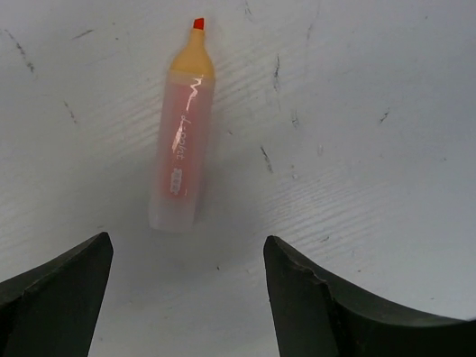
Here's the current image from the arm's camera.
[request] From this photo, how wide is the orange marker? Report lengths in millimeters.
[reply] My estimate is 24 mm.
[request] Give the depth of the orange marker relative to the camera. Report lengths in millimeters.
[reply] About 173 mm from the camera.
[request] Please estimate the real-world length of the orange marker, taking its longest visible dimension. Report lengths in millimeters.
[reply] 107 mm, roughly.
